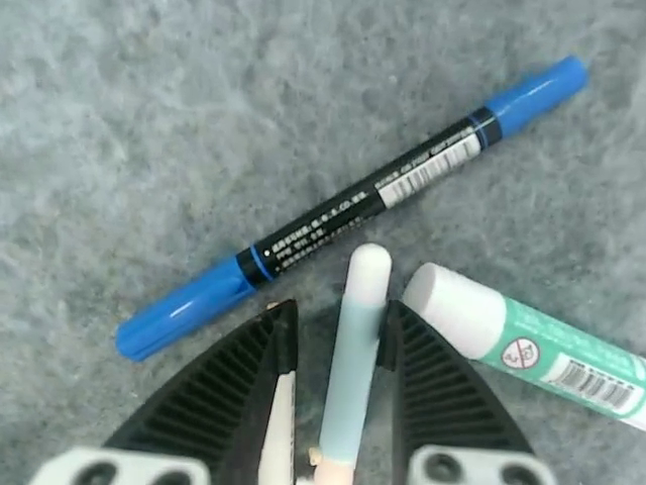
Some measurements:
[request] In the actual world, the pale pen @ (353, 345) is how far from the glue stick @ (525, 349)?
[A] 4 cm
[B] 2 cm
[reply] A
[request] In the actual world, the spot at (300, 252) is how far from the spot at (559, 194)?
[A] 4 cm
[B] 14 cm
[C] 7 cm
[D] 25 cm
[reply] C
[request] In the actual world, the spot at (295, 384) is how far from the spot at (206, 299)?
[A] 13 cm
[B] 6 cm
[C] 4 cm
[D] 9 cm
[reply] C
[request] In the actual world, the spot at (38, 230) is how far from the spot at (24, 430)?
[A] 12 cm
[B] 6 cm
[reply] B
